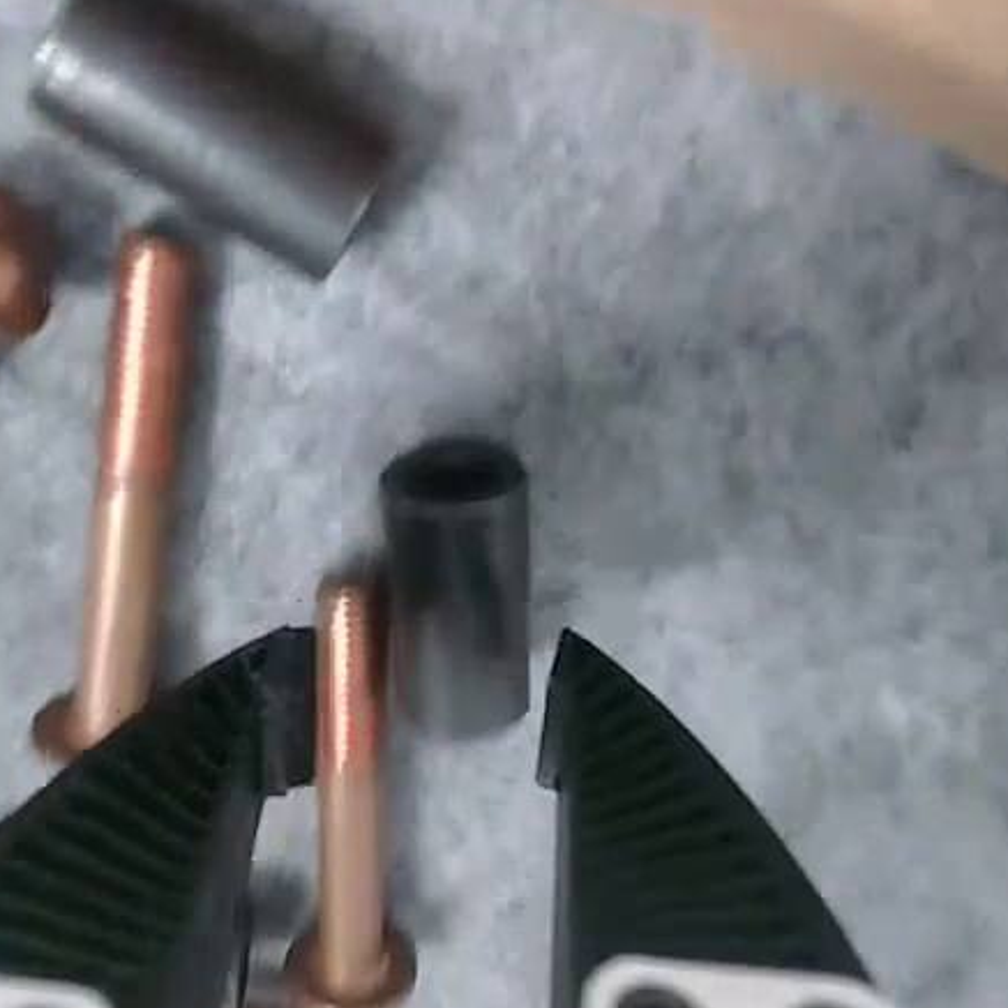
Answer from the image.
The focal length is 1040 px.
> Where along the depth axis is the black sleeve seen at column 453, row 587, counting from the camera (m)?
~0.12m
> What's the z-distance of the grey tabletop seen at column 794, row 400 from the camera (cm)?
~13cm
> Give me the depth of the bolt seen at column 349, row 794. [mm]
~147mm
